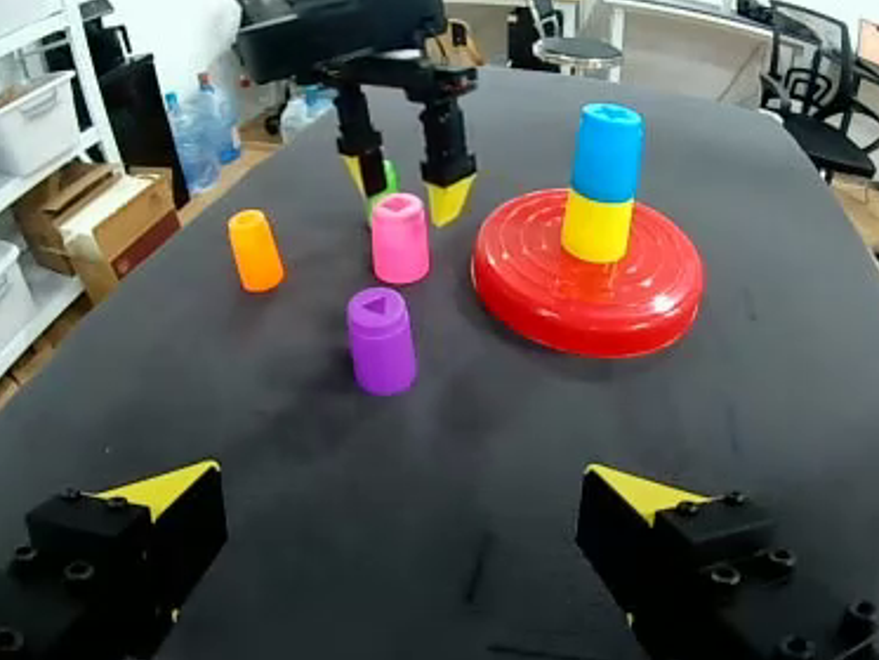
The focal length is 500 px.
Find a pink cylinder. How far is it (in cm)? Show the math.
Location: (397, 239)
Edges: (397, 193), (402, 283)
Size in pixels = √((402 - 397)² + (283 - 193)²) = 90 px
Physical size ≈ 6.4 cm
Depth = focal length · physical size / size in pixels = 500 · 6.4 / 90 = 35.6 cm
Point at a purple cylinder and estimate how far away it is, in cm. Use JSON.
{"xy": [382, 342], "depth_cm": 26.1}
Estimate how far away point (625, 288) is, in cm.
30.6
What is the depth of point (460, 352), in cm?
30.9
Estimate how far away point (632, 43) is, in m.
2.15
